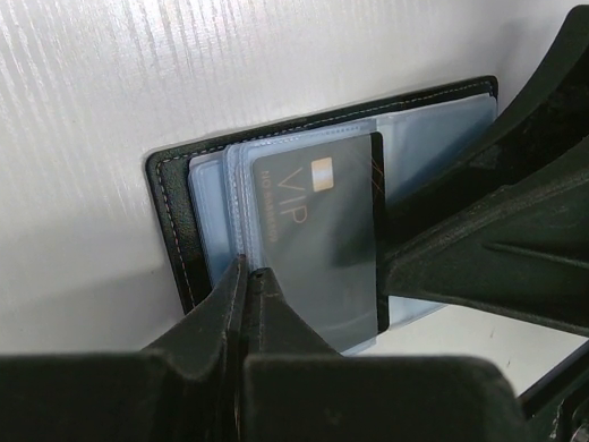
**Is the robot hand farther right than the card holder at 168,166?**
yes

**To bring the black card at 319,194 to the card holder at 168,166, is the motion to the right or to the left in the image?**
left

**Hey, if I nudge the gripper 5 cm forward, are the fingertips going to end up past the black card at 319,194?**
yes

